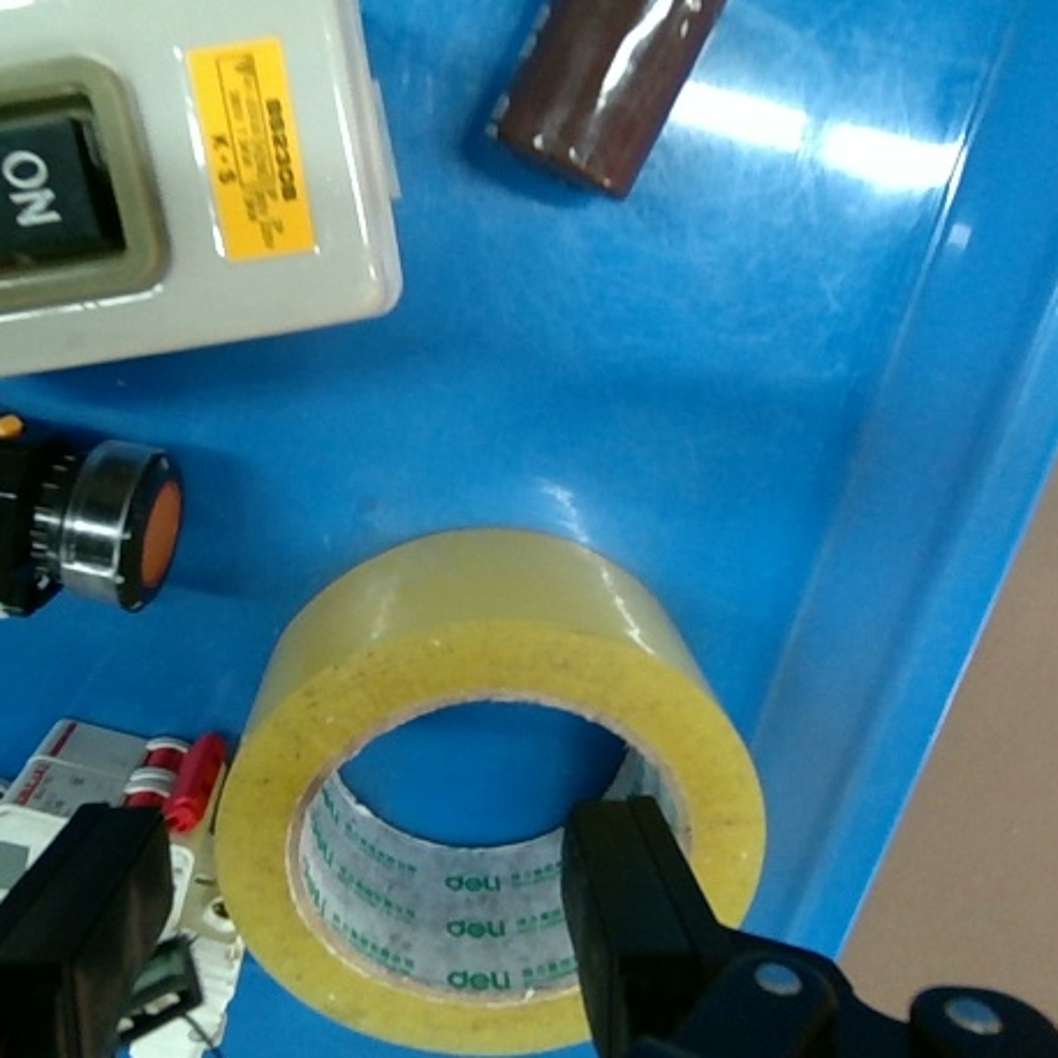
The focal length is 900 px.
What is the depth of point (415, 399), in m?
0.201
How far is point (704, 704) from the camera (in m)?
0.172
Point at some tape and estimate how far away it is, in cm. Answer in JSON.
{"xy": [494, 785], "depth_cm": 23.7}
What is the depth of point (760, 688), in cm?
22.5
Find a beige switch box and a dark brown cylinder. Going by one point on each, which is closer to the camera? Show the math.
Beige switch box: pixel (47, 167), depth ≈ 13.2 cm
Dark brown cylinder: pixel (614, 65), depth ≈ 15.4 cm
Compare the depths: 13.2 < 15.4
Closer: beige switch box
